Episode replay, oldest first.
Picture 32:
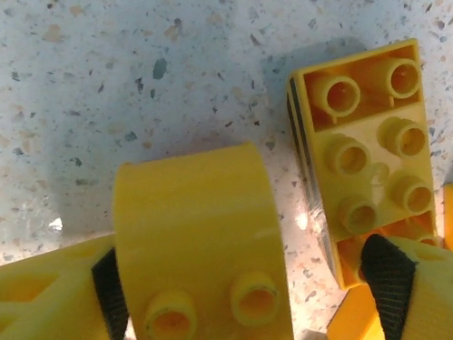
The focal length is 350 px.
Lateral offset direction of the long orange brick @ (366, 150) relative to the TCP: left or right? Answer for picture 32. right
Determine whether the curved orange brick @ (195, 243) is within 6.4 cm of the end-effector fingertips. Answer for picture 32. Yes
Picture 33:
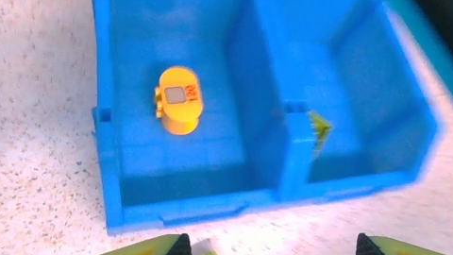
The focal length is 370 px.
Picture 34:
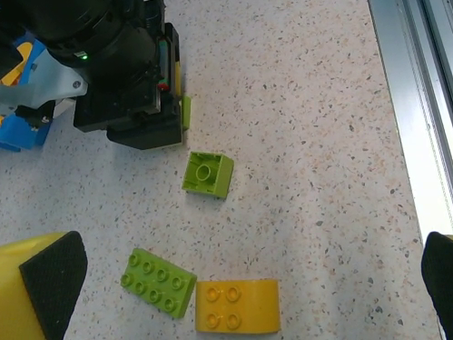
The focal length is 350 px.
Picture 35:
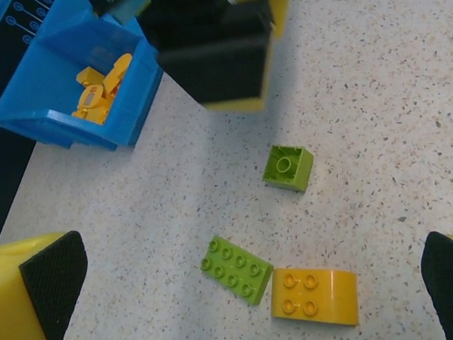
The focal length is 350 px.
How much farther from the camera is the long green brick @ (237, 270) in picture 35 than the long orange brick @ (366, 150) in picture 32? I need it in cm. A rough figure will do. 20
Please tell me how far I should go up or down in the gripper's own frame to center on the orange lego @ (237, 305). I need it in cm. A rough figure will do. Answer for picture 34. down: 14
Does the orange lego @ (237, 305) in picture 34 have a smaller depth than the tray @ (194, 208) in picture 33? Yes
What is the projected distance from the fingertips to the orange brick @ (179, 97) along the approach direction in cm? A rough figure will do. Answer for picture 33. 27
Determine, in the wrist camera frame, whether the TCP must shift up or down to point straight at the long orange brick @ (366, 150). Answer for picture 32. up
